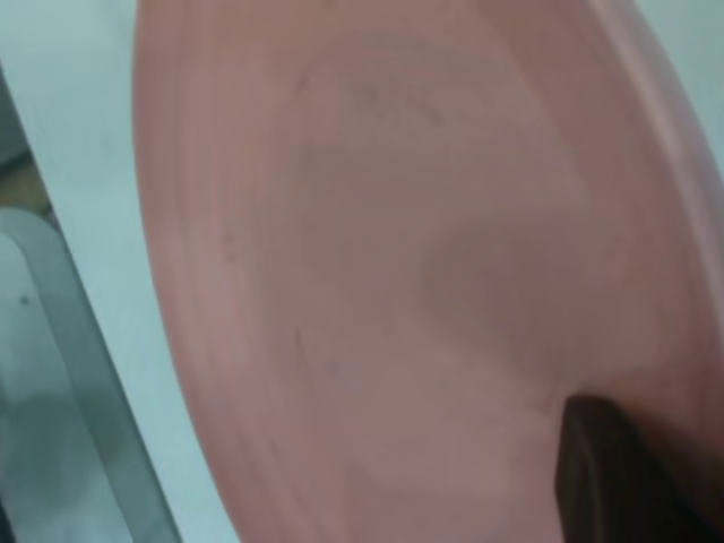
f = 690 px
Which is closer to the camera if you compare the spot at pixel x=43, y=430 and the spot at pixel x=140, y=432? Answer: spot at pixel x=140, y=432
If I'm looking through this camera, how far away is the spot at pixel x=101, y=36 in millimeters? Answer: 333
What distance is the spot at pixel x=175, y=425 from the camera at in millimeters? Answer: 318
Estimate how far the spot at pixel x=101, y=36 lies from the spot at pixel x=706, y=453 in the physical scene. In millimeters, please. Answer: 319
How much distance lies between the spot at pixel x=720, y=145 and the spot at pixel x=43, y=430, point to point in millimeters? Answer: 604
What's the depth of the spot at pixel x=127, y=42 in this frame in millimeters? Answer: 331
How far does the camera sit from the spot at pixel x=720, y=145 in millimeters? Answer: 291
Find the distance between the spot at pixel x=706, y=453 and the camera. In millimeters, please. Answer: 109
